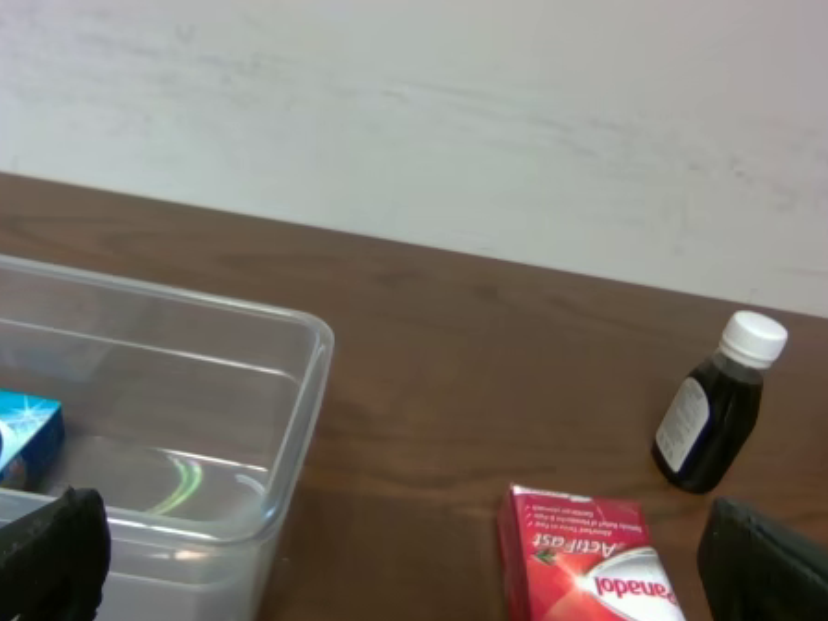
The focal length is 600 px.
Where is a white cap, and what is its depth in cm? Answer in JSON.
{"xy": [754, 333], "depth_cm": 32.6}
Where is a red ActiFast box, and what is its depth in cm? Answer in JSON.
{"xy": [590, 596], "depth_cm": 24.8}
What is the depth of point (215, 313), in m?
0.269
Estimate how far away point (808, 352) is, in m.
0.567
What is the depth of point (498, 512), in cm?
32.6
